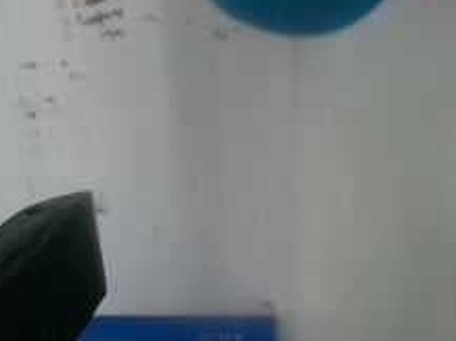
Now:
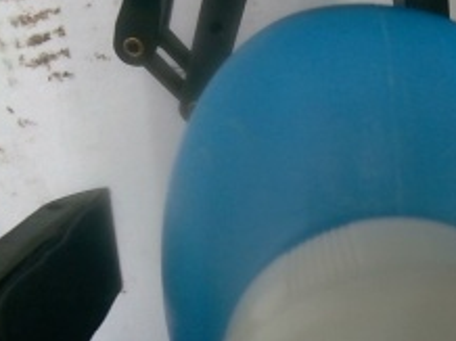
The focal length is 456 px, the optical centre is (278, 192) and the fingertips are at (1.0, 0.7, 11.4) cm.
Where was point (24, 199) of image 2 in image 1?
[70, 147]
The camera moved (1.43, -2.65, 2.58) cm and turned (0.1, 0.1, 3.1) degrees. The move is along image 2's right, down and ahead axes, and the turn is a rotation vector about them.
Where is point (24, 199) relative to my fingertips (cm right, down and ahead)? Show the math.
In image 1: (70, 147)
Lens distortion: small
With the camera's turn undone = (70, 147) rotated by (-0.1, -0.1, -3.1) degrees = (67, 159)
Disparity in x = 67 - 24 = 43 px
Pixels from centre = 67 - 278 = -211 px
Depth = (focal length × move right - pixels from centre × move ahead) / disparity = (456 × 1.43 - (-211) × 2.58) / 43 = (652.08 - (-544.38)) / 43 = 1196.46 / 43 = 27.8 cm
Right of the camera ≈ -15.6 cm
Down from the camera ≈ 0.4 cm
Offset = (right, down, depth) - fingertips = (-15.6, 0.4, 27.8) - (1.0, 0.7, 11.4) = (-16.6, -0.3, 16.4) cm
Between the fingers? no
